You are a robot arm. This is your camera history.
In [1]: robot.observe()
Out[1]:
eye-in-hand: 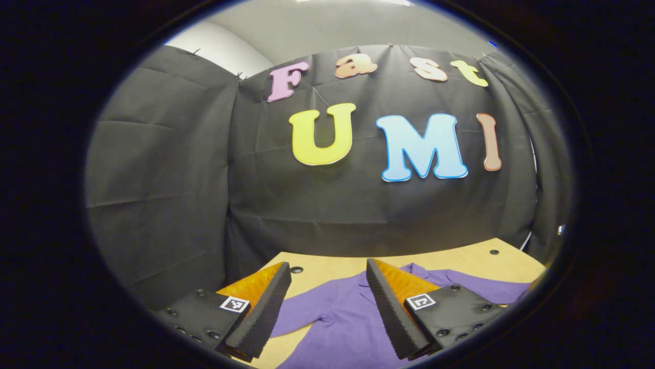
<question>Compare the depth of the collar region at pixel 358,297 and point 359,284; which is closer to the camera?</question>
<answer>collar region at pixel 358,297</answer>
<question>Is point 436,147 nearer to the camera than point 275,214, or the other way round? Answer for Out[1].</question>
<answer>point 436,147</answer>
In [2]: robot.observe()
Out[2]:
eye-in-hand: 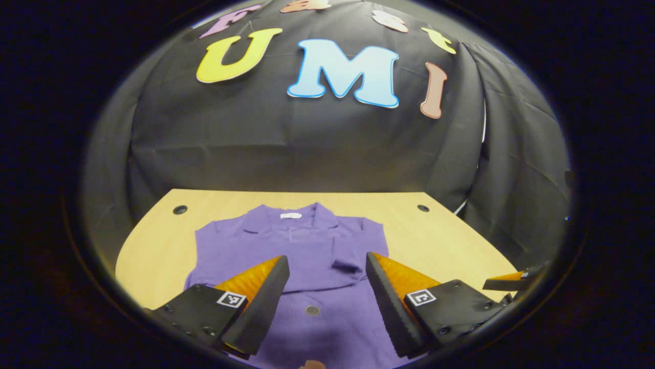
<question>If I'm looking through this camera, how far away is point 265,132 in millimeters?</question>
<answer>490</answer>
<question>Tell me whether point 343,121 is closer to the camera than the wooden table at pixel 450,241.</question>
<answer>no</answer>
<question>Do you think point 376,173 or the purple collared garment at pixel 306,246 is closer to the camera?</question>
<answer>purple collared garment at pixel 306,246</answer>
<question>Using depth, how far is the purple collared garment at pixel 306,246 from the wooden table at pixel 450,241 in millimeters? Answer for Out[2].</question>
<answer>420</answer>
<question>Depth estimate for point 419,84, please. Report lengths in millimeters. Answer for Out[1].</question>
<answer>578</answer>
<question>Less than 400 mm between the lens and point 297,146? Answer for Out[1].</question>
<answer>no</answer>
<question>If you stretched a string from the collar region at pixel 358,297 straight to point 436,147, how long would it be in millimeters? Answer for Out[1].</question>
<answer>711</answer>
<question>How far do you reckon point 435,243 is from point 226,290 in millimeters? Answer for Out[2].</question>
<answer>486</answer>
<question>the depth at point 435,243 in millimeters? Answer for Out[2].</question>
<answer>366</answer>
